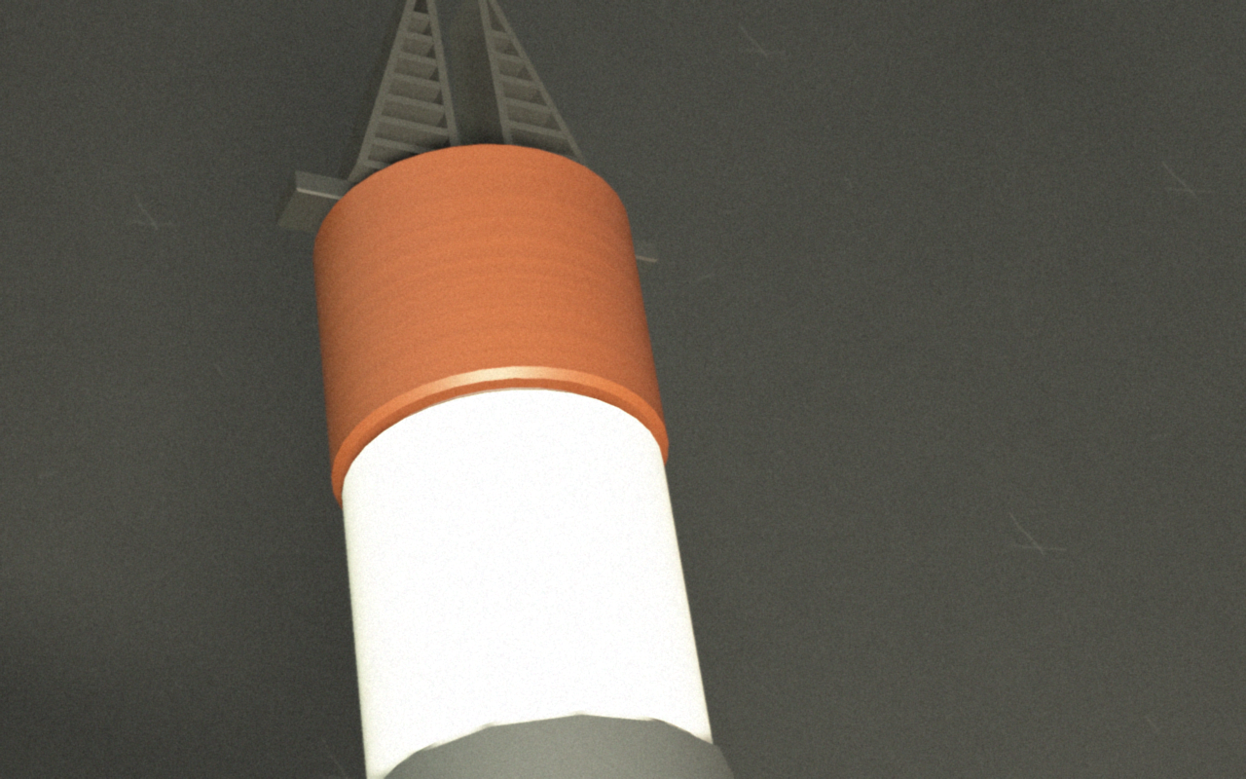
[INFO] estimated depth of the spot at 698,170 (m): 1.88
[INFO] the spot at 1018,485 z distance from camera (m): 1.72
[INFO] the spot at 1081,676-to-spot at 1032,24 depth gap (m): 0.33
